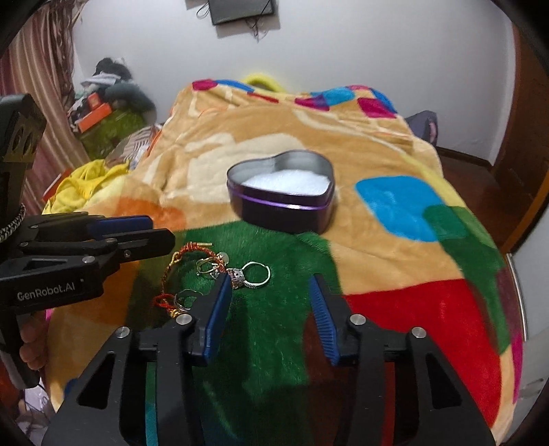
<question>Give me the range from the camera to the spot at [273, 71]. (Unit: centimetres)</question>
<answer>111.8 cm from the camera.</answer>
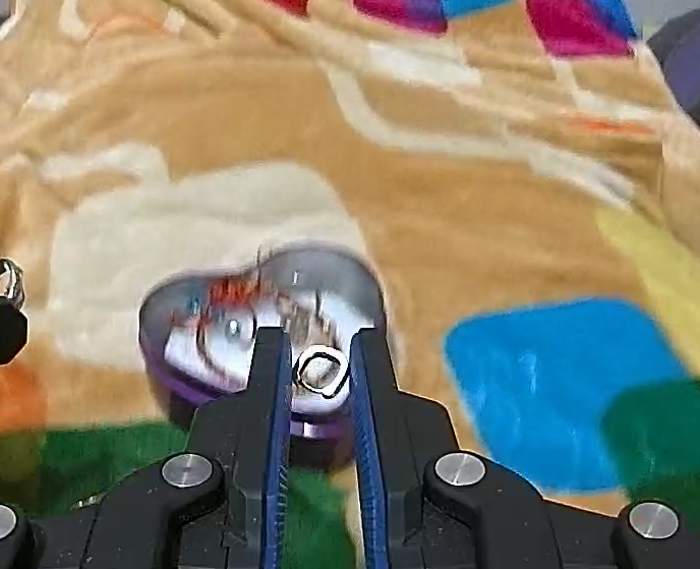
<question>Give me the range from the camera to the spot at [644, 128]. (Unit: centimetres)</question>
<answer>48.0 cm from the camera.</answer>
